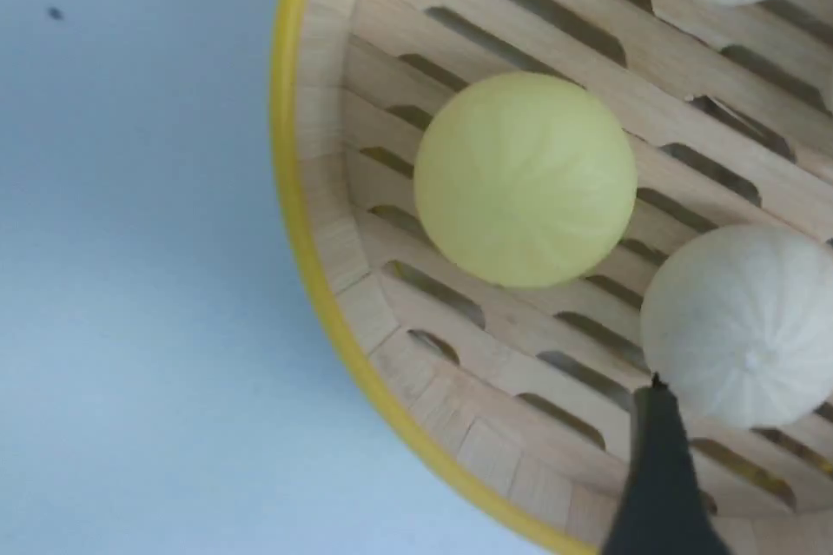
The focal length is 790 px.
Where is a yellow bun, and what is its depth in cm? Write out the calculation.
Position in the image: (524, 179)
Edges: (418, 150), (633, 211)
Size in the image = sqrt((633 - 418)^2 + (211 - 150)^2) = 223 px
Actual size: about 5.5 cm
Distance from the camera = focal length * actual size / size in the image = 790 * 5.5 / 223 = 19.5 cm
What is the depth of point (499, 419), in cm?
23.5
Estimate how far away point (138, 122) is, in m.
0.267
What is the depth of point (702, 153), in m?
0.206
